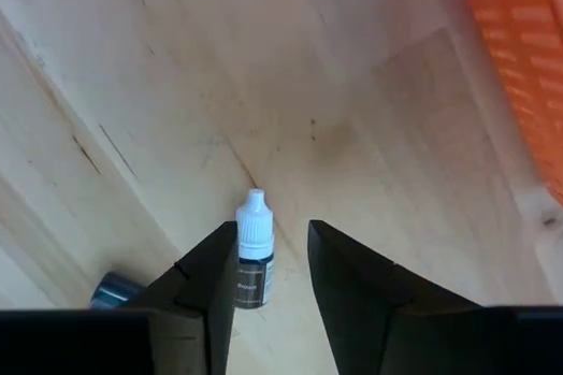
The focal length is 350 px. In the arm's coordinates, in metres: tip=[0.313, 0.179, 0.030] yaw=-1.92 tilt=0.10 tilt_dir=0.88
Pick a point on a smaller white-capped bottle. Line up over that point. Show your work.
Smaller white-capped bottle: pixel (253, 215)
Going straight down, the gripper lands at: (282, 194)
Error right in the image: about -0.011 m
Error up in the image: about -0.004 m
Image right, in the arm's axes = (cos(yaw), sin(yaw)) = (cos(-1.92), sin(-1.92)) = (-0.342, -0.940)
Image up, in the arm's axes = (-sin(yaw), cos(yaw)) = (0.940, -0.342)
Move = error right * image right + error up * image up = -0.011 * (-0.342, -0.940) + (-0.004) * (0.940, -0.342) = (0.000, 0.012) m
New position = tip + move = (0.313, 0.179) + (0.000, 0.012) = (0.313, 0.191) m
Distance to move = sqrt(0.000^2 + 0.012^2) = 0.012 m
Lined up before the move (within 0.02 m)? 0.012 < 0.02, so yes
